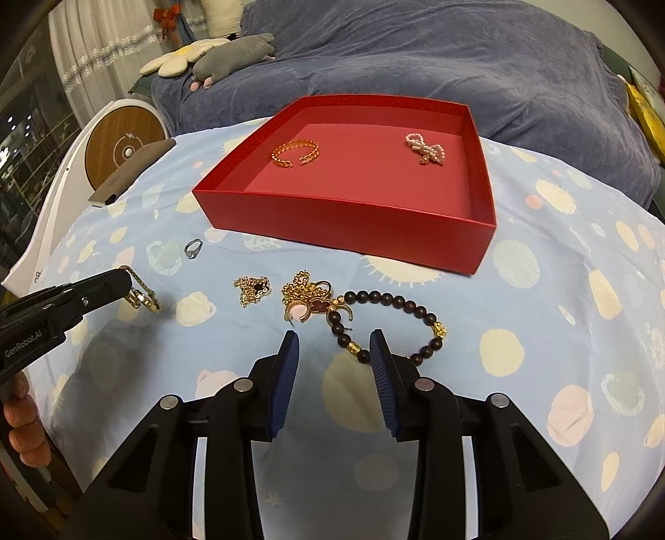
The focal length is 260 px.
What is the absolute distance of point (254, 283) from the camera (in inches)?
7.42

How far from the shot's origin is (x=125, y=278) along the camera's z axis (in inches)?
4.97

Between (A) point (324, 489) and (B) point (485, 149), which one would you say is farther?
(B) point (485, 149)

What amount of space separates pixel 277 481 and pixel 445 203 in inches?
9.74

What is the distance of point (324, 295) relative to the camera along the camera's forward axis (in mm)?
174

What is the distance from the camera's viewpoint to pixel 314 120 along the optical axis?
345 mm

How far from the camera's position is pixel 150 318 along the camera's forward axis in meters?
0.180

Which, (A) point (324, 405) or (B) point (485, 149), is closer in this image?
(A) point (324, 405)

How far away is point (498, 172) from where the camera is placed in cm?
23.2

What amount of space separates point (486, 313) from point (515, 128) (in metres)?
0.718

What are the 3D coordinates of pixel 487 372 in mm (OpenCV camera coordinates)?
(95, 63, 127)

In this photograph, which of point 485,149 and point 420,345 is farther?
point 485,149

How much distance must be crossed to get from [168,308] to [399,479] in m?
0.209

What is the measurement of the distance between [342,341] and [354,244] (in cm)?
7.1

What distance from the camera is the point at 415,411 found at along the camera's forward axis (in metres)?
0.068

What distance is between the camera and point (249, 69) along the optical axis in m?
0.813

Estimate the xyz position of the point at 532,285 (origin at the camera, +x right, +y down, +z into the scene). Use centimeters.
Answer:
(15.5, 1.3, 15.4)

